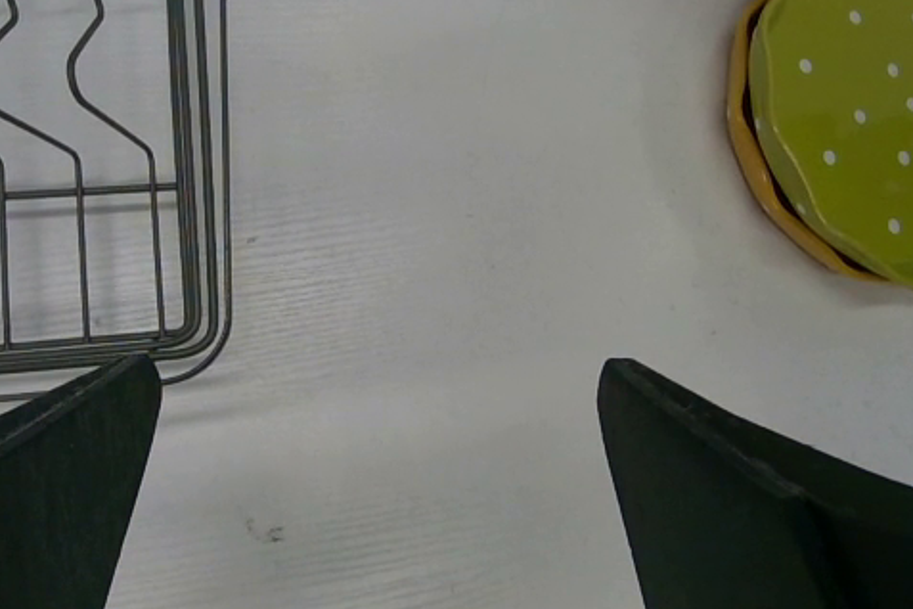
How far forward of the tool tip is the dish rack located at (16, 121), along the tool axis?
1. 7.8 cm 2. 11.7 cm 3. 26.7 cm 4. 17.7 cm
4

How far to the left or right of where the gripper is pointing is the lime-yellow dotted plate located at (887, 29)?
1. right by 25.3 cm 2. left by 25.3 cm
1

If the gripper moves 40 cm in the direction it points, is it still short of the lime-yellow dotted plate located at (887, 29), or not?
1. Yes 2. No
2

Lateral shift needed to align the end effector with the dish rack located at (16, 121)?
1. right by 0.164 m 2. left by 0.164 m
2

